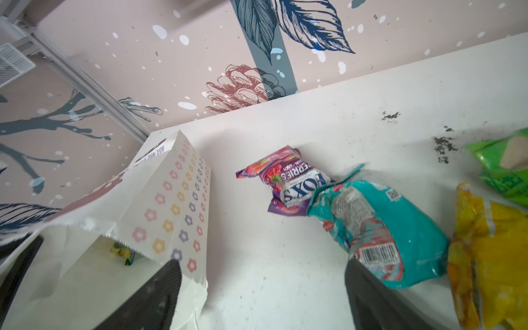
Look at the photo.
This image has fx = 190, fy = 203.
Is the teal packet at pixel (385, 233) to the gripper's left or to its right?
right
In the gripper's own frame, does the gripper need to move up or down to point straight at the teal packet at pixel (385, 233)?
down
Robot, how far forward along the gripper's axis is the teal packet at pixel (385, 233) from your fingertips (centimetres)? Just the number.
8.4
